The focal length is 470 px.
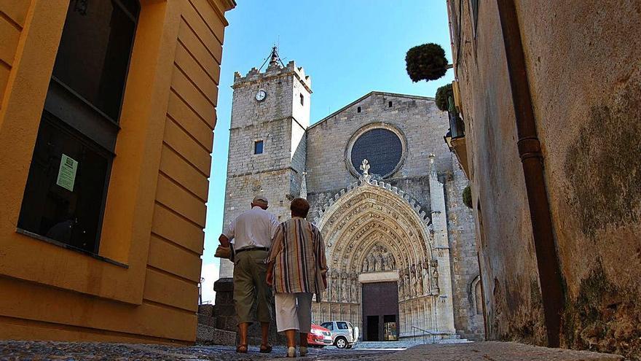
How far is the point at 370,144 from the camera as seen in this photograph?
79.7 ft

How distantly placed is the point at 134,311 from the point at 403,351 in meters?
2.30

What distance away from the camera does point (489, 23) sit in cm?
433

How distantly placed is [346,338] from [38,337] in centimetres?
1620

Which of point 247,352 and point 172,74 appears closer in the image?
point 247,352

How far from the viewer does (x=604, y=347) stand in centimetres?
204

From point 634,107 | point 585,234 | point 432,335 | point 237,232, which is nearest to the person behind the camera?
point 634,107

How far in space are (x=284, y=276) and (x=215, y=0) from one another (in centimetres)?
387

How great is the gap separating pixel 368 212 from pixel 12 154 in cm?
1980

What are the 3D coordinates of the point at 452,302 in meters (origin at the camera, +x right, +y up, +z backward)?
(5.29, -4.87, -18.73)

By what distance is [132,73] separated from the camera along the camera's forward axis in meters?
4.62

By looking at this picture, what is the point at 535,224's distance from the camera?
9.43 feet

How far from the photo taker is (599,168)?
2033 mm

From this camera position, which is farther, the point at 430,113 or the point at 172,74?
the point at 430,113

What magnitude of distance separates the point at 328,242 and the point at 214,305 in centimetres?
1511

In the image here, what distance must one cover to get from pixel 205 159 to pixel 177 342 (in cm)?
210

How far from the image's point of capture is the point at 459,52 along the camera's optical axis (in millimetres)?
9344

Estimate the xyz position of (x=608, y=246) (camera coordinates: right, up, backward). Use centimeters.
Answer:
(122, -28, -199)

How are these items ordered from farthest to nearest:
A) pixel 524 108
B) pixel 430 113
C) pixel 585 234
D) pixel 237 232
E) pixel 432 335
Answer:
1. pixel 430 113
2. pixel 432 335
3. pixel 237 232
4. pixel 524 108
5. pixel 585 234

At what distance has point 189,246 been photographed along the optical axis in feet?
16.4

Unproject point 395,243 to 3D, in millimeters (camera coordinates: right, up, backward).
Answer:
(3484, -2957, -21844)

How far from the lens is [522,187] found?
335 centimetres

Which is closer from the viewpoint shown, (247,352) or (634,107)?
(634,107)
